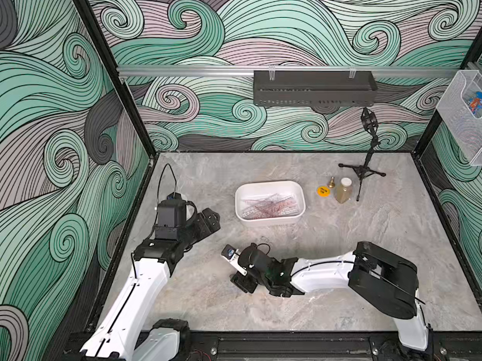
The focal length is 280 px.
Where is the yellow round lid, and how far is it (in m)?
(322, 191), 1.100 m
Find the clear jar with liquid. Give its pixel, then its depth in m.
(344, 189), 1.005 m
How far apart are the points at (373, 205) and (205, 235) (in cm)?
64.6
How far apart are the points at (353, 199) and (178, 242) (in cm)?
69.2
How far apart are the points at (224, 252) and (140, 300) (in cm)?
30.4
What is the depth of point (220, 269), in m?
0.907
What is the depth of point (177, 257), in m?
0.585
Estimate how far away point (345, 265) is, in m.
0.536
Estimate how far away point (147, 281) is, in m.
0.506
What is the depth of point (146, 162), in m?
1.248
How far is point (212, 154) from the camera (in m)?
1.229
